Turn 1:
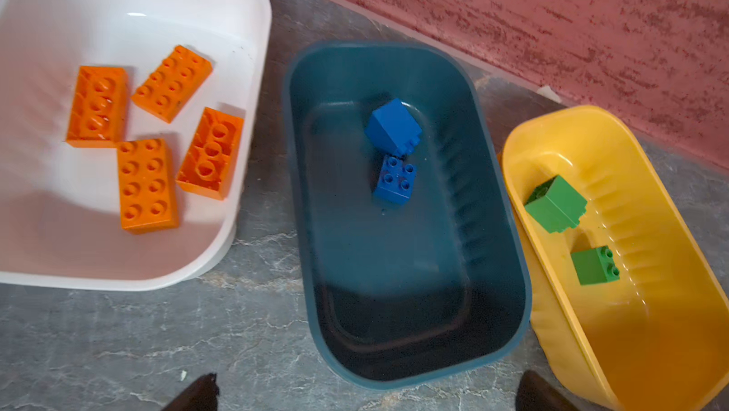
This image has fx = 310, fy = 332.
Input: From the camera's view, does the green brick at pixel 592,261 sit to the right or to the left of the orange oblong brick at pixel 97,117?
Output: right
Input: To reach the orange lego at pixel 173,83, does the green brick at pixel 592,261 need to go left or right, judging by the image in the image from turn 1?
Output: left
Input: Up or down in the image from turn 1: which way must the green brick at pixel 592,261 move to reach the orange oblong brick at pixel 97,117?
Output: up
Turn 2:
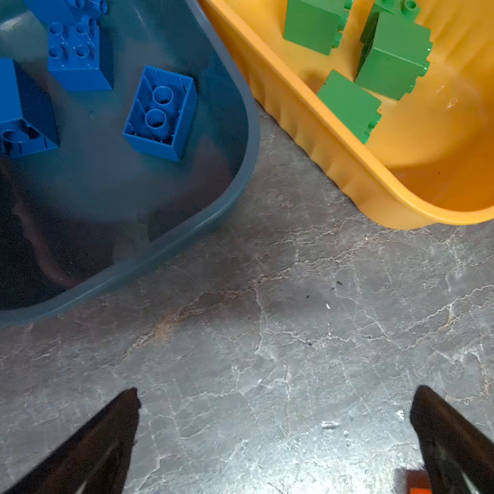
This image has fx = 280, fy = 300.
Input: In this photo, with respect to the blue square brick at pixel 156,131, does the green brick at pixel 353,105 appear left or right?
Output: right
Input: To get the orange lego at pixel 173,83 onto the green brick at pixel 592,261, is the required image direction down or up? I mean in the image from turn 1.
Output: down
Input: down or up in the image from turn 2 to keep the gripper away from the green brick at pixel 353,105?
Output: down
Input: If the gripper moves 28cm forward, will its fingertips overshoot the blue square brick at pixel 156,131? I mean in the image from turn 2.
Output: yes
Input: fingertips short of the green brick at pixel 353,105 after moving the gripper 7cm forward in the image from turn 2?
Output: yes
